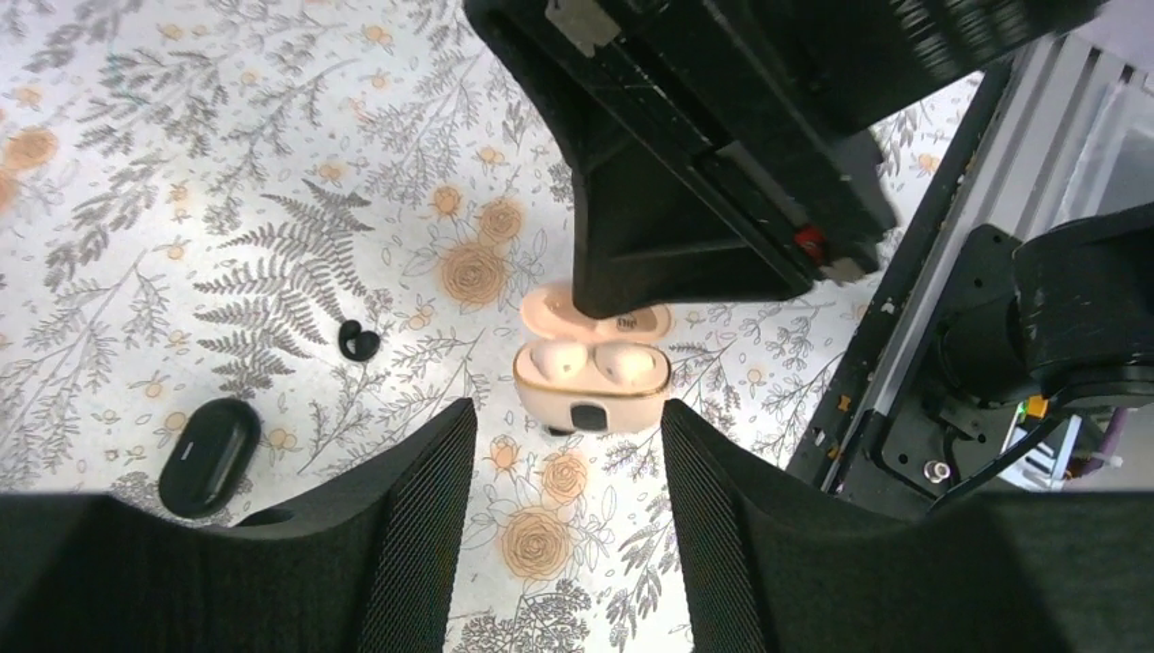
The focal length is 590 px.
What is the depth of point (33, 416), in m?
0.335
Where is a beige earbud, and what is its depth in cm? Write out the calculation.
Pixel: (558, 359)
Edge pixels: (532, 361), (587, 361)
Size in the image = 587 - 532 = 55 px
Real size ≈ 1.8 cm
Depth = focal length × real size / size in the image = 590 × 1.8 / 55 = 19.3 cm
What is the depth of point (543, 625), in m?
0.330
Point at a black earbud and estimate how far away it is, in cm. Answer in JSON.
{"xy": [358, 343], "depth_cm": 35.6}
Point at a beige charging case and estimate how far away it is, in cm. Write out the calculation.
Pixel: (595, 391)
Edge pixels: (515, 358), (668, 361)
Size in the image = √((668 - 515)² + (361 - 358)²) = 153 px
Real size ≈ 5.2 cm
Depth = focal length × real size / size in the image = 590 × 5.2 / 153 = 20.1 cm
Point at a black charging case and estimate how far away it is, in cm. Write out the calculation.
Pixel: (206, 465)
Edge pixels: (177, 442), (242, 474)
Size in the image = √((242 - 177)² + (474 - 442)²) = 72 px
Real size ≈ 3.8 cm
Depth = focal length × real size / size in the image = 590 × 3.8 / 72 = 31.1 cm
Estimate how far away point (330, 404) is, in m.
0.352
